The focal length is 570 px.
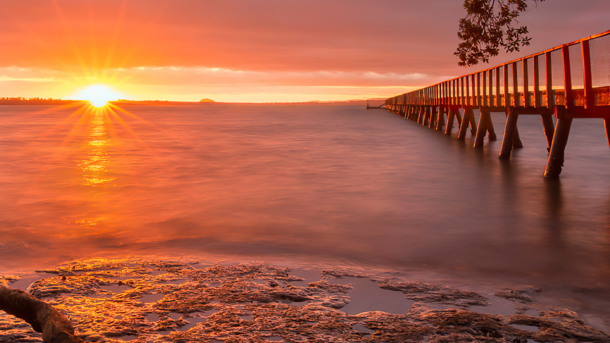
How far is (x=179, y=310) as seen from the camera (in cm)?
553

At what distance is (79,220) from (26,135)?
36719mm

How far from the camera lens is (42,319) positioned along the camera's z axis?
2.61 m

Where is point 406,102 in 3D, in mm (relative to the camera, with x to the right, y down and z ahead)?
(10894, -7915, 64744)

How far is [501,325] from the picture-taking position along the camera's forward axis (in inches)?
210

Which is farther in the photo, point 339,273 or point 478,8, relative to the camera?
point 478,8

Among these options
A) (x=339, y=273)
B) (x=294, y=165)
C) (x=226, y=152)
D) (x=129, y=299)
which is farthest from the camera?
(x=226, y=152)

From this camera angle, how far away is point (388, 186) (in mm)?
17000

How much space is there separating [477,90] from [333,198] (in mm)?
14259

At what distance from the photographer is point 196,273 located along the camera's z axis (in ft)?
23.2

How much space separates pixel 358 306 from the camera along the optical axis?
5.93 metres

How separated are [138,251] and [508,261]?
542 cm

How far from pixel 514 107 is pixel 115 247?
15.1 metres

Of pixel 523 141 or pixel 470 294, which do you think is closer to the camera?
pixel 470 294

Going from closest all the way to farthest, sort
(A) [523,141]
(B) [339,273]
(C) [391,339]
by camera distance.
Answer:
(C) [391,339] → (B) [339,273] → (A) [523,141]

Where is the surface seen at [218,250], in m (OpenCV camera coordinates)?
(-1.42, 1.23, 8.97)

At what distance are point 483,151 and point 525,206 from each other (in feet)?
47.1

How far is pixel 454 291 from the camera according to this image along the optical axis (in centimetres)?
663

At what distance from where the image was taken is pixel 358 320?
17.6ft

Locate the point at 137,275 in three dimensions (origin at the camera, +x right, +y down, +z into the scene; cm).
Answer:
(-208, 127, 687)

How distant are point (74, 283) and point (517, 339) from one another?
4.62 meters

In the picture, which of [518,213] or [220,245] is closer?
[220,245]

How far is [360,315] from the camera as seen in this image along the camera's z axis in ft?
18.2
